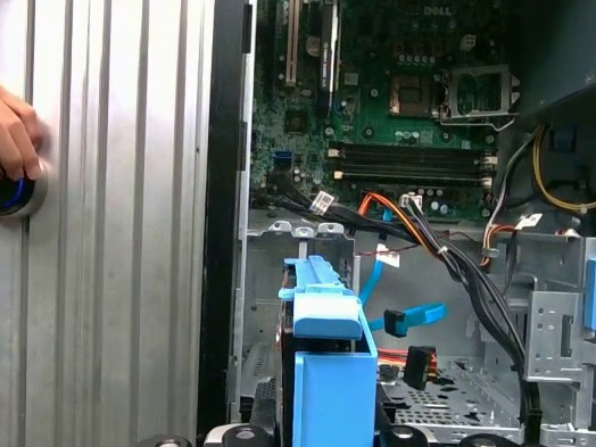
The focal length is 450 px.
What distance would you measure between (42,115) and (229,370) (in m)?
0.348

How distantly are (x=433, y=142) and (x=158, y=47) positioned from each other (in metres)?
0.294

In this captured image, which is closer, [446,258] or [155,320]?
[446,258]

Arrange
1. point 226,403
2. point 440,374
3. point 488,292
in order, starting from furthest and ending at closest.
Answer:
point 440,374 > point 488,292 > point 226,403

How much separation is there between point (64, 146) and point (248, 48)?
273 mm

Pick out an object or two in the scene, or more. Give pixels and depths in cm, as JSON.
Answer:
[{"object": "drive cage", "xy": [438, 402], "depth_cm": 36.4}]

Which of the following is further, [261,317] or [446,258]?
[261,317]

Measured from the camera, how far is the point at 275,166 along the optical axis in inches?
17.29

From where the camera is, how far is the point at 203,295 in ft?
0.938

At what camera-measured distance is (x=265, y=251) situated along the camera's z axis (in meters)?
0.457

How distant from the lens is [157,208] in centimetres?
46.1

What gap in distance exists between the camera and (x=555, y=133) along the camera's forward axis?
451 mm

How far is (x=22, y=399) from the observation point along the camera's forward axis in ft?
1.519

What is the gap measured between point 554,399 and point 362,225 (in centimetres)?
18.8

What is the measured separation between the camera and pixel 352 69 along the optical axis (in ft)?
1.453

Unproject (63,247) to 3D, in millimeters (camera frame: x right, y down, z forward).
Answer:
(-246, 25, 464)

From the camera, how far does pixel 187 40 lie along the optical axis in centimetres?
46.1

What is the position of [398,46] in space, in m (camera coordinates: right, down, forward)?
(0.096, -0.170, 0.436)
